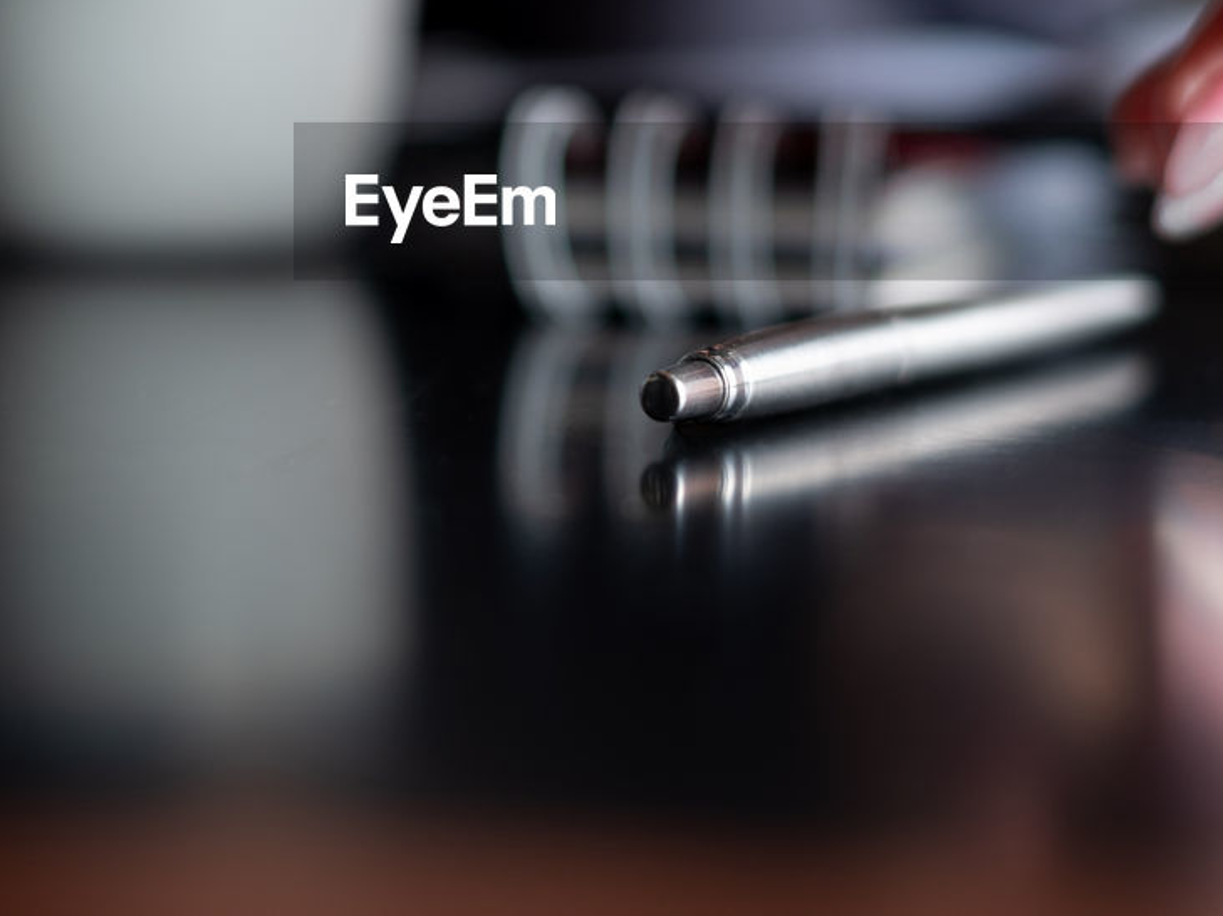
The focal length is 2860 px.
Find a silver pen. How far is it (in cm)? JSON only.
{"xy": [891, 349], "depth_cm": 35.6}
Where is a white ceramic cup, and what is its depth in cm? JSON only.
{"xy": [163, 12], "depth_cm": 46.9}
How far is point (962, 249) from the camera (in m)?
0.433
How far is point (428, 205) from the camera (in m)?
0.464
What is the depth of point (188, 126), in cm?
47.4
